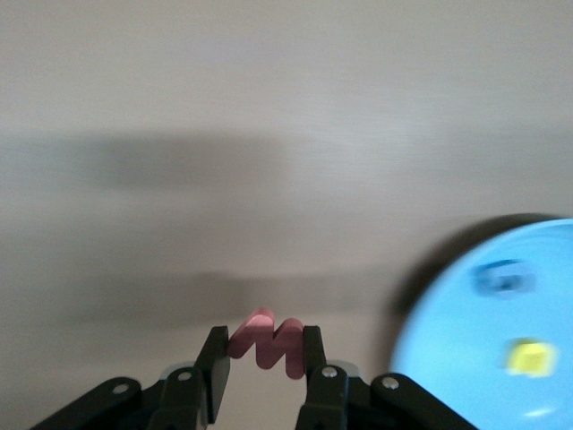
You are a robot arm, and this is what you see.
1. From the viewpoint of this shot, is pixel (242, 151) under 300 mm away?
yes
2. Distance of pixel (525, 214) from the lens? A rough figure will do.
9 in
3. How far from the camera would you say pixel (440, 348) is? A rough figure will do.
9 in
